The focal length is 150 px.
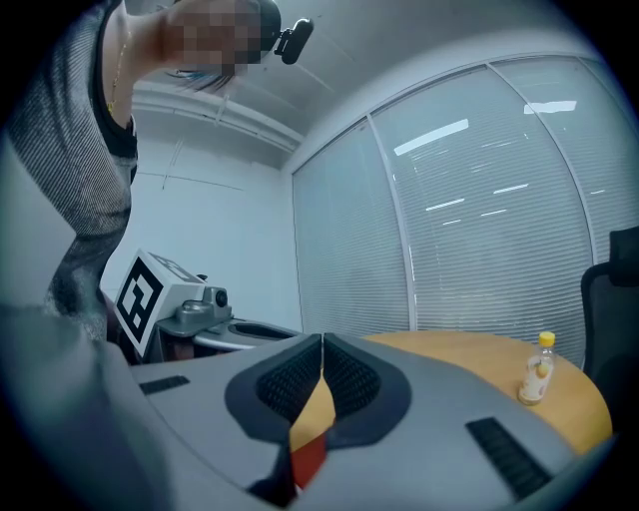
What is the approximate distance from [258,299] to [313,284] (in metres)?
0.566

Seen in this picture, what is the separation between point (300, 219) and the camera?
1.541 m

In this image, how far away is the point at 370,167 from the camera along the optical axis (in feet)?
3.164

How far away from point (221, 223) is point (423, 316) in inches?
70.44

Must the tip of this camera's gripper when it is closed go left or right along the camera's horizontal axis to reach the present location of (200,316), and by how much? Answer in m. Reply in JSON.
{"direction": "left", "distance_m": 0.097}

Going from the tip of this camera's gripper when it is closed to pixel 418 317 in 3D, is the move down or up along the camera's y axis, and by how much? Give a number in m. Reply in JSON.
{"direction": "down", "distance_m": 0.294}

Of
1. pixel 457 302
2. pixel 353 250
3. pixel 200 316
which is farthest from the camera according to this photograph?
pixel 353 250

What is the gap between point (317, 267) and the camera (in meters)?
1.335

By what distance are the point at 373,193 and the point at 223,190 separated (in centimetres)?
148.4

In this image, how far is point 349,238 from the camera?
1.097 m

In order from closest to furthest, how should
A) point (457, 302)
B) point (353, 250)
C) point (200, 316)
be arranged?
point (200, 316) < point (457, 302) < point (353, 250)

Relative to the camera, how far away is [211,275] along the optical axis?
116.8cm

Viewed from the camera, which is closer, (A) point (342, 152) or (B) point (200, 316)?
(B) point (200, 316)

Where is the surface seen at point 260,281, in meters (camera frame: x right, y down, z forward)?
(-0.617, 0.255, 1.436)

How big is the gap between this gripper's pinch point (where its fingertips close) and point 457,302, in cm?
86.8

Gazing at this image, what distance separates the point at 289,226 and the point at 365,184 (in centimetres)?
96.8

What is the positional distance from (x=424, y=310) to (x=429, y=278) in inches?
7.10

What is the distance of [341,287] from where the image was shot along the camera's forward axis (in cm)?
112.7

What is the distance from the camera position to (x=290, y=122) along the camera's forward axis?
1.777 m

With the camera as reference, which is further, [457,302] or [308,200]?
[308,200]

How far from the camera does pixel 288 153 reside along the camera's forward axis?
1.795 metres

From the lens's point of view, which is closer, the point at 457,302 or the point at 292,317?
the point at 457,302

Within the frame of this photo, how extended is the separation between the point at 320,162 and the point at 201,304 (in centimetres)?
157.3

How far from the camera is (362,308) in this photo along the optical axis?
0.989 m

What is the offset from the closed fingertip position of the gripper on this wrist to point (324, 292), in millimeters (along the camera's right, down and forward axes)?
(34, 255, 1144)

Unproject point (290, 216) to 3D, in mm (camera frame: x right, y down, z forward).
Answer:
(-358, -457, 1649)

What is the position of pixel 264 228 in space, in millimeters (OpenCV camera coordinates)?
(-635, -314, 1584)
